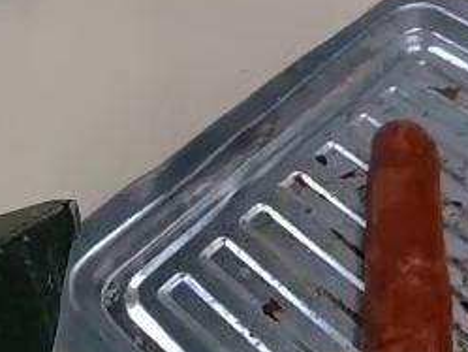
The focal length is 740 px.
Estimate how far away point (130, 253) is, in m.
0.172
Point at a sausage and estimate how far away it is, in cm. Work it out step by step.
Pixel: (399, 328)
Edge pixels: (363, 343), (452, 343)
Span in the image = 452 - 363 = 89 px
True span ≈ 1.8 cm
Distance from the camera = focal length · true span / span in the image = 740 · 1.8 / 89 = 15.0 cm
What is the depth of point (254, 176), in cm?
18.7
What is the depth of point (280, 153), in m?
0.192
